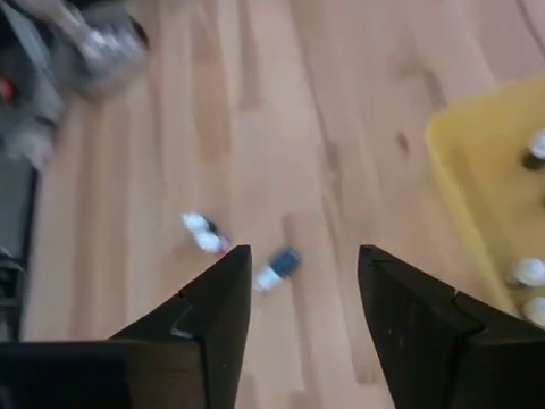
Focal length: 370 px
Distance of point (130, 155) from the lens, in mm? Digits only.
451
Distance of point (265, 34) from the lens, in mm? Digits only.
442
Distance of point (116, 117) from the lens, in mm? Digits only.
480
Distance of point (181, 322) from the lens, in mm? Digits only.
63
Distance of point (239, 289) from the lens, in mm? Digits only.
80
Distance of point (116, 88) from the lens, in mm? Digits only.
485
